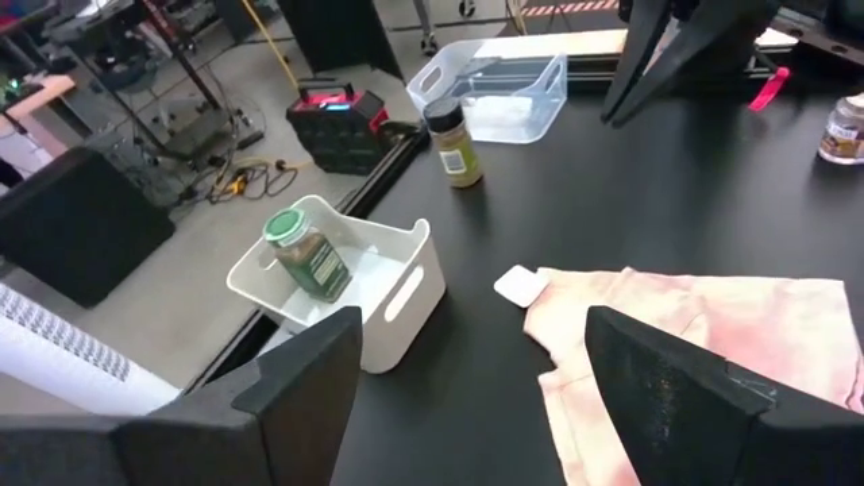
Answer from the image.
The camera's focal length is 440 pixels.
Q1. I'd like to know the width of the green-lidded spice jar at (307, 255). Report lengths in cm.
A1. 5.1

Q2. Kindly provide the distance between the white bin at (490, 69) and the green-lidded spice jar at (307, 255). Report lengths in cm.
A2. 44.8

Q3. How far is the green-lidded spice jar at (307, 255) from where the picture was taken, in cm?
A3. 43.7

Q4. The white bin at (490, 69) — depth, in cm?
A4. 69.8

Q5. How long is it, the green-lidded spice jar at (307, 255), in cm?
A5. 11.3

